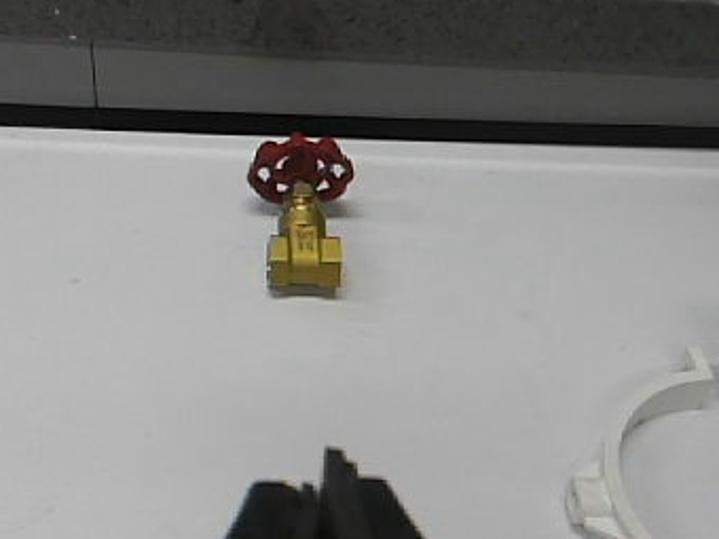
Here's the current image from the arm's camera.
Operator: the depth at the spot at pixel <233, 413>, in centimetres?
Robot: Estimated at 43.3 centimetres.
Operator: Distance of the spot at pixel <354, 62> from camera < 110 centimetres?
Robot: yep
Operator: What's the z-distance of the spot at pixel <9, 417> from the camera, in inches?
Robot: The camera is 16.4 inches from the spot at pixel <9, 417>.
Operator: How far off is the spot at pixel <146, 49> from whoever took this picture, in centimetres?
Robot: Close to 53.5 centimetres.
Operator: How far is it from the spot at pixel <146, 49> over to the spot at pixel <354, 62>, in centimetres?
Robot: 10.8 centimetres or so.
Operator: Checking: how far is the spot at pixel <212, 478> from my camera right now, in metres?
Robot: About 0.407 metres.
